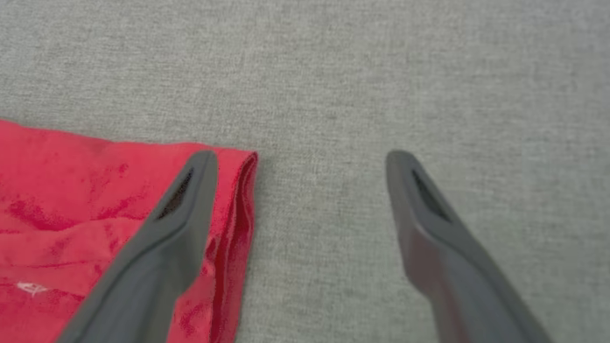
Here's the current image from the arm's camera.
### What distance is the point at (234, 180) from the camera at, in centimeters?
About 16.4 cm.

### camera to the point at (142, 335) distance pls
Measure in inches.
Maybe 2.7 in.

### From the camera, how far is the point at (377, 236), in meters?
Around 0.166 m.

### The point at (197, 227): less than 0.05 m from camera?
no

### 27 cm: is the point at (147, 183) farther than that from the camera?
no

